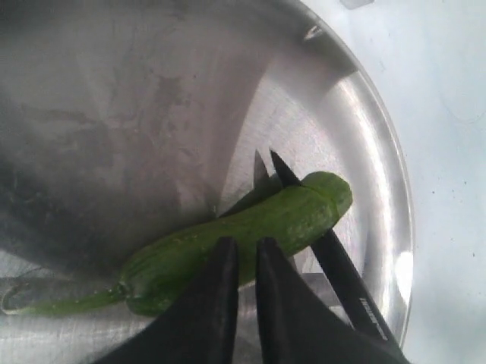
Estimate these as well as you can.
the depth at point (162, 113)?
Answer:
About 0.14m.
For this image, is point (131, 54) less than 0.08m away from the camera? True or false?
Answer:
False.
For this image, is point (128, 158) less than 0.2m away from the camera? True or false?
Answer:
True.
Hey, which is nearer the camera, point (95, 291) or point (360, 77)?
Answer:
Point (95, 291).
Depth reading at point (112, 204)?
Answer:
About 0.13m.
